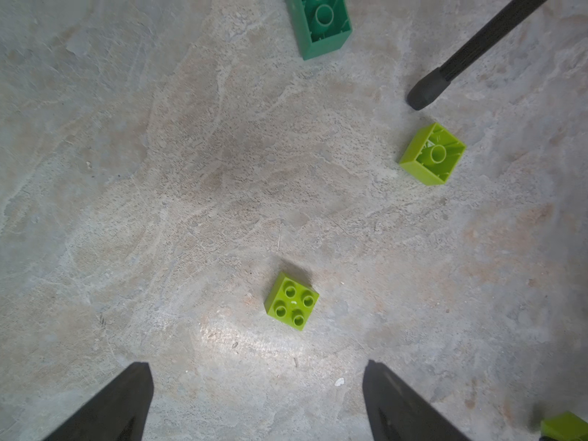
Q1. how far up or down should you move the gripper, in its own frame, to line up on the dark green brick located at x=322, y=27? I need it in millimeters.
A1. 128 mm up.

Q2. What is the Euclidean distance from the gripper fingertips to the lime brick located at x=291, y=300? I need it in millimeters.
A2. 93 mm.

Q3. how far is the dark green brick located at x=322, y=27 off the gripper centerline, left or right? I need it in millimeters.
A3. 43 mm to the right.

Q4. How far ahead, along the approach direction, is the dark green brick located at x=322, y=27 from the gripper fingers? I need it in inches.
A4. 5.6 in.

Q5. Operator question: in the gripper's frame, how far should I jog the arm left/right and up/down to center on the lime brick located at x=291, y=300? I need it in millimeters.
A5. 25 mm to the right, 39 mm down.

